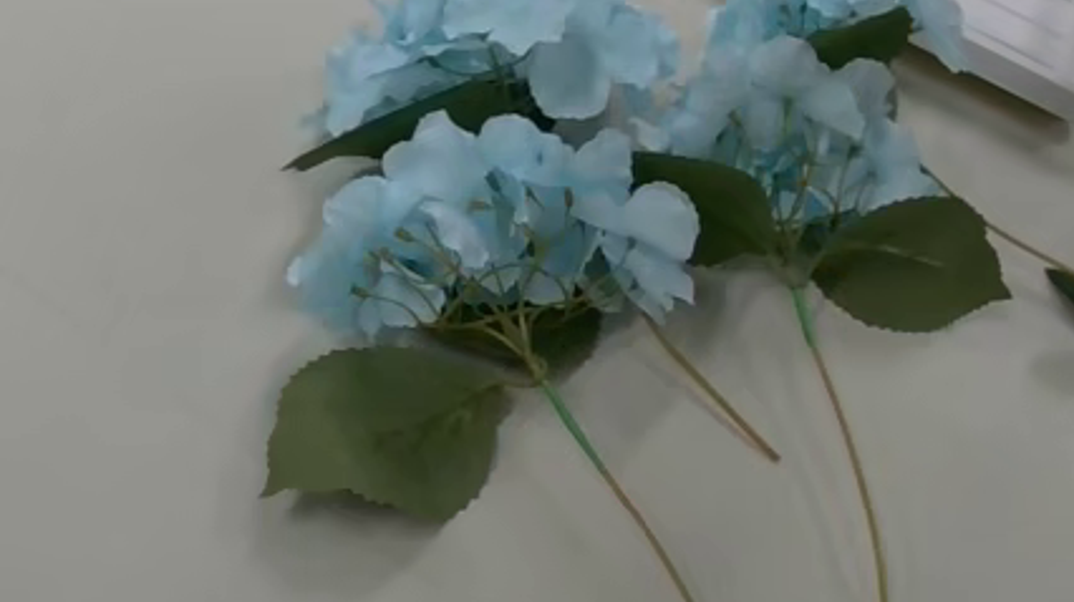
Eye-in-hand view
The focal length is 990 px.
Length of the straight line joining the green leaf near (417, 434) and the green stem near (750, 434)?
About 15.3 centimetres.
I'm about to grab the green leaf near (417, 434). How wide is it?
About 8.9 centimetres.
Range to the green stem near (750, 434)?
About 45.9 centimetres.
